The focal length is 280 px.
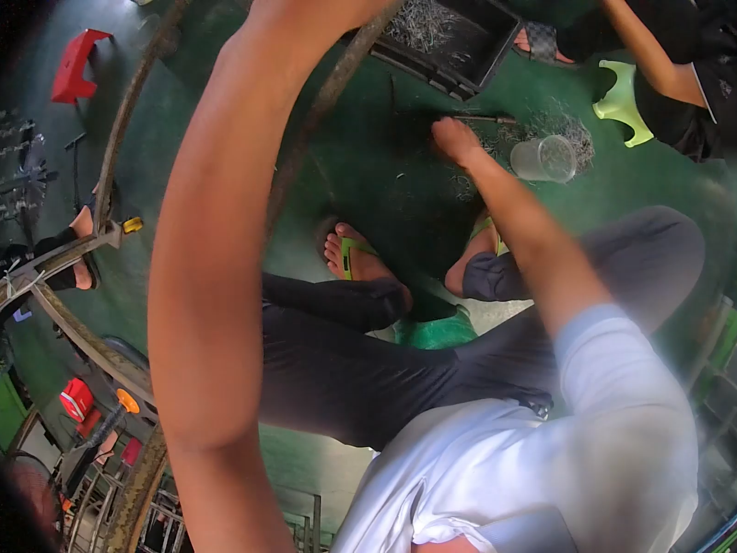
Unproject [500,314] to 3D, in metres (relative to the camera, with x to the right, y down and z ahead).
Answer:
(0.366, 0.106, 0.727)

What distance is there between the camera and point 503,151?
0.56 meters

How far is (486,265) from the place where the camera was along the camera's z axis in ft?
1.80

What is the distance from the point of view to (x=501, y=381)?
390mm

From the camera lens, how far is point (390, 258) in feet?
2.06

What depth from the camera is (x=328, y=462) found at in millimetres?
917

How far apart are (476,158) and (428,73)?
0.24 m

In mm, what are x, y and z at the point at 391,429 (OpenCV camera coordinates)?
(28, 214, 354)

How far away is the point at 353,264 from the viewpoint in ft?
1.97

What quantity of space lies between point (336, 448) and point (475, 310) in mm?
716

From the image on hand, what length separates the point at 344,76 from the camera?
38.7 centimetres

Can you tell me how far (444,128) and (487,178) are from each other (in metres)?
0.15

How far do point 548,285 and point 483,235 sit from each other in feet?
1.16

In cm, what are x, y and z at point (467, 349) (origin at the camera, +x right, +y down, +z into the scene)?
(16.2, 12.2, 43.9)

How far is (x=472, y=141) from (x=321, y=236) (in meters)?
0.36

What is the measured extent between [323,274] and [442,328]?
0.942ft

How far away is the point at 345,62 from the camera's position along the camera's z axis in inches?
14.65

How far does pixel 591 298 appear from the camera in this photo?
0.21 meters
